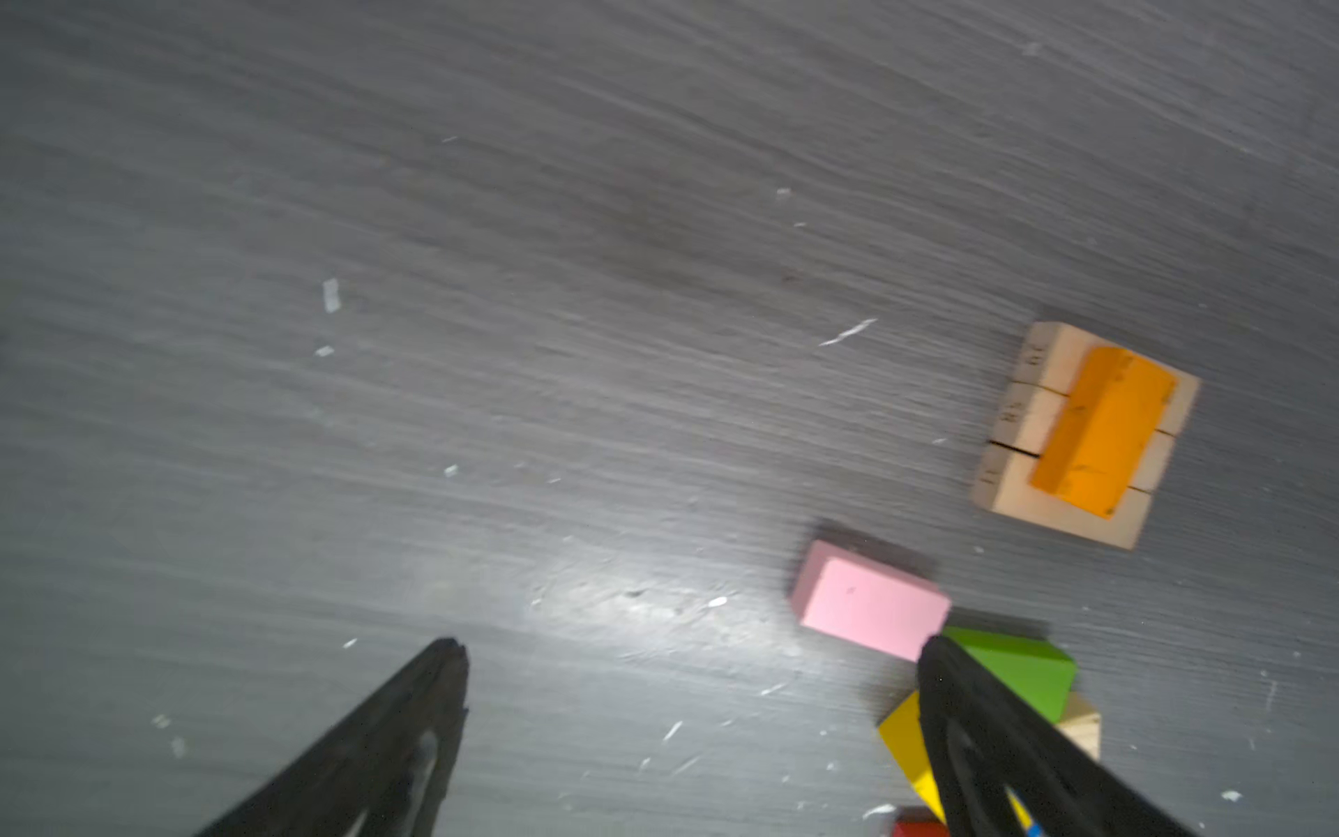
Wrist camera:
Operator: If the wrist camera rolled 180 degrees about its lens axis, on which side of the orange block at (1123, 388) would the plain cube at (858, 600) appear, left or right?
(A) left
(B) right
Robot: B
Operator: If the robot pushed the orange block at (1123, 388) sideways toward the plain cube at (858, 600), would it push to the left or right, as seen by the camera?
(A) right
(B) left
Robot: B
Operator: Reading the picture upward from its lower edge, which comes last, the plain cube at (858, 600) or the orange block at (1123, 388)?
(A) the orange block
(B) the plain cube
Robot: A
